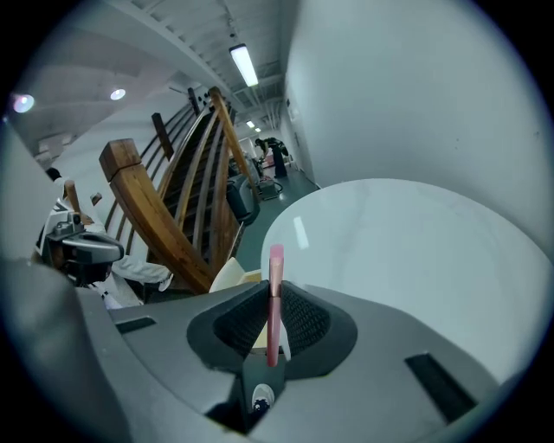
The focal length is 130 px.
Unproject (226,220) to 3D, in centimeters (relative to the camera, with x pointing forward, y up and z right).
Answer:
(150.4, -1.4, -59.8)

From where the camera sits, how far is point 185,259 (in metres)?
0.64

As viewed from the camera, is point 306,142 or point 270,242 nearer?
point 270,242

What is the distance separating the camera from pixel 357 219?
0.26 metres

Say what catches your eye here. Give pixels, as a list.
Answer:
- pink stick (275,260)

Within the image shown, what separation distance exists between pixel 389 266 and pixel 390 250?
3.4cm

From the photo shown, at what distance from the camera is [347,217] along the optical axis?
281mm

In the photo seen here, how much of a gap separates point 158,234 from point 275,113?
4878 mm

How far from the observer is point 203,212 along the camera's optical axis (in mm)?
988

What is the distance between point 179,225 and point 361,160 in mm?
1276

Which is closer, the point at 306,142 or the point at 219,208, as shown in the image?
the point at 219,208

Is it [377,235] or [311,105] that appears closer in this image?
[377,235]

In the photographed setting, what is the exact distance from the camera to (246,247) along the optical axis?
1.55m

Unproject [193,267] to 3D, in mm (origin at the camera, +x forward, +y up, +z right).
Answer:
(676, -291, -494)

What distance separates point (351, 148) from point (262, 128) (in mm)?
4246

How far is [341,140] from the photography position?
3.057 feet

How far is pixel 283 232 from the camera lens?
312 millimetres

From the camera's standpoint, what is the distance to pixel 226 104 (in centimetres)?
225.9
